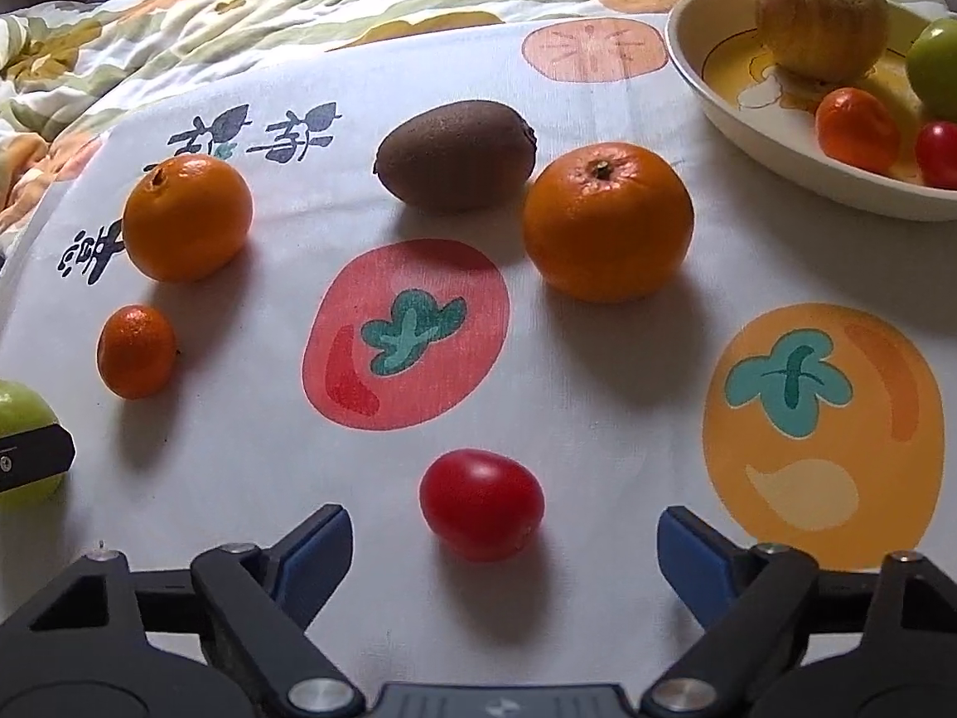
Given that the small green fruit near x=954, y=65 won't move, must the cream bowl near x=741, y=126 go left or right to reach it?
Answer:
right
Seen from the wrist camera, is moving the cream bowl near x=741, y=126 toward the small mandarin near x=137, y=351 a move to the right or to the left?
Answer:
left
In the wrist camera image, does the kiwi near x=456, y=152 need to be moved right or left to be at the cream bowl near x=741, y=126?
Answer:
right
